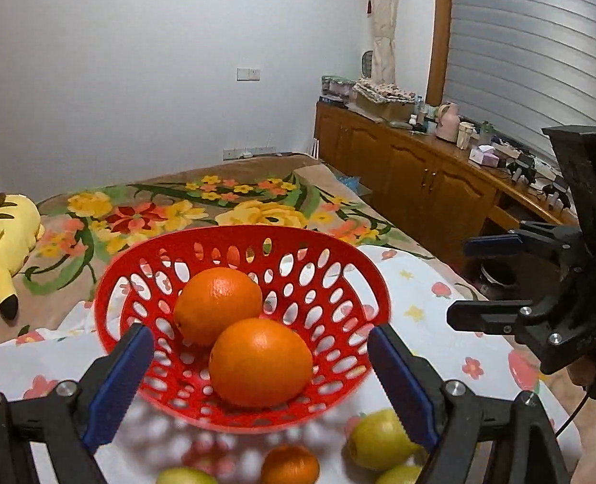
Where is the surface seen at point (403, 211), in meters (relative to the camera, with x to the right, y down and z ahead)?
(0.627, -0.181, 1.664)

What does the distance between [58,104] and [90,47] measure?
41.5cm

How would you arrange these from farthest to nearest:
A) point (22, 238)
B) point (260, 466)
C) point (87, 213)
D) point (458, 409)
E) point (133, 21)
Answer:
point (133, 21), point (87, 213), point (22, 238), point (260, 466), point (458, 409)

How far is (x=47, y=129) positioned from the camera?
4.093 feet

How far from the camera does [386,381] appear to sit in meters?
0.095

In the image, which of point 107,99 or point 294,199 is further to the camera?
point 107,99

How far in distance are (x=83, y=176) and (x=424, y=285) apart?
205.3cm

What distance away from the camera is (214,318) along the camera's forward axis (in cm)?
24.9

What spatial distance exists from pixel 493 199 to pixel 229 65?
174.5 cm

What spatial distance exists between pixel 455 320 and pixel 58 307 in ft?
2.669

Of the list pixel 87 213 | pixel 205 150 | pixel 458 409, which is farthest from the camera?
pixel 205 150

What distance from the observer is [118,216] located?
0.947 meters

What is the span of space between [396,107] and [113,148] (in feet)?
5.957

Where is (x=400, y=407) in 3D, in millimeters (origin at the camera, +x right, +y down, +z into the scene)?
(35, 53, 81)

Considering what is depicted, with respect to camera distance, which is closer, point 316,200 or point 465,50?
point 316,200

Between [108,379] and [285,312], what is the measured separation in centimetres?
28.8

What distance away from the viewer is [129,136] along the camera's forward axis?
1606mm

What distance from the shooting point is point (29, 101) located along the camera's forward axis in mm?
1070

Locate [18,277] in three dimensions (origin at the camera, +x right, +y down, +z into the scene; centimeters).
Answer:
(-77.3, 9.8, 53.9)

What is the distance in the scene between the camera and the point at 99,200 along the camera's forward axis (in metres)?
0.992

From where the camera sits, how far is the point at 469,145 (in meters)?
1.455

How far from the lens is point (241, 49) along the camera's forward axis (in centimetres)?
164.4

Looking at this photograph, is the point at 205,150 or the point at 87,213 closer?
the point at 87,213
